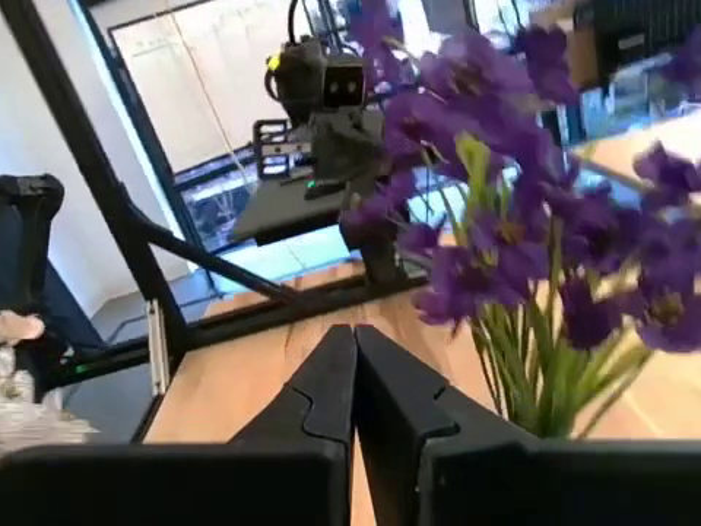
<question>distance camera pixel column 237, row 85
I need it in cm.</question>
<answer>311.6</answer>
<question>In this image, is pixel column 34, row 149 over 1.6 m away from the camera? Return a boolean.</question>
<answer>true</answer>
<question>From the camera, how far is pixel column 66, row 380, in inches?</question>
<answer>32.1</answer>
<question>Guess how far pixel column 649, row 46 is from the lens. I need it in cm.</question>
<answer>217.4</answer>
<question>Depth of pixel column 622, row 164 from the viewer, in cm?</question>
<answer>101.9</answer>
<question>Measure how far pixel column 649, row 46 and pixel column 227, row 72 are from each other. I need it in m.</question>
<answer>2.322</answer>
